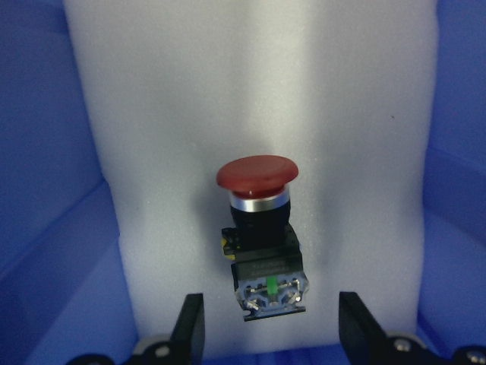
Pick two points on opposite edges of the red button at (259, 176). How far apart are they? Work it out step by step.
Actual size ≈ 3.8 cm
Edges: (216, 176), (295, 176)
Size in pixels = 295 − 216 = 79 px
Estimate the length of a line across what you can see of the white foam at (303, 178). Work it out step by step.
Actual size ≈ 16.9 cm
Edges: (106, 178), (421, 178)
Size in pixels = 421 − 106 = 315 px
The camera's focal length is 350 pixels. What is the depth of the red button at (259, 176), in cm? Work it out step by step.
Depth = focal length × actual size / size in pixels = 350 × 3.8 / 79 = 16.8 cm
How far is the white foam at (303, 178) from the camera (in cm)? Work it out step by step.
Depth = focal length × actual size / size in pixels = 350 × 16.9 / 315 = 18.8 cm
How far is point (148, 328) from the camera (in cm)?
21.6
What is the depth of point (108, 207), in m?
0.184
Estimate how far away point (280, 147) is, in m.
0.186
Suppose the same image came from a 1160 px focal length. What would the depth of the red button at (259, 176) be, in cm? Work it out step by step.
Depth = focal length × actual size / size in pixels = 1160 × 3.8 / 79 = 55.8 cm
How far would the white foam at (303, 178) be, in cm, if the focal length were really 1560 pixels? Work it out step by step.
Depth = focal length × actual size / size in pixels = 1560 × 16.9 / 315 = 83.7 cm
